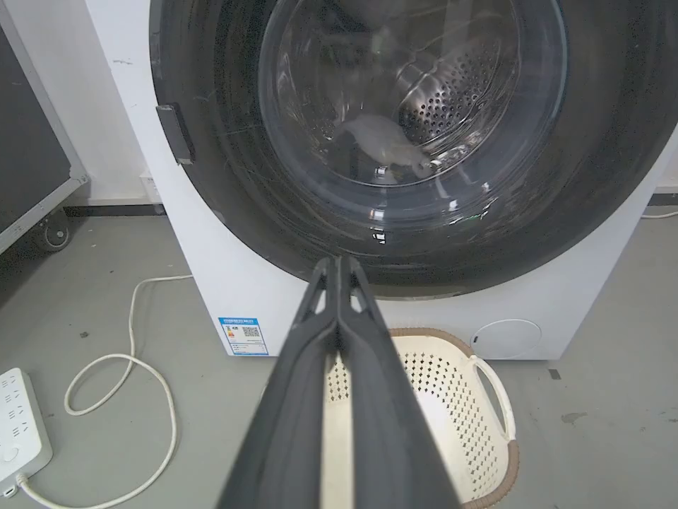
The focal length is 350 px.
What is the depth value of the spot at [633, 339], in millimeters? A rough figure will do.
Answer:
664 mm
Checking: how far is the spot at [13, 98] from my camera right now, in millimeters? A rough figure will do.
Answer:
839 mm
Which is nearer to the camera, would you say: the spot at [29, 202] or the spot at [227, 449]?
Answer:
the spot at [227, 449]
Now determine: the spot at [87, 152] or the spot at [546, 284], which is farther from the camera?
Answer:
the spot at [87, 152]
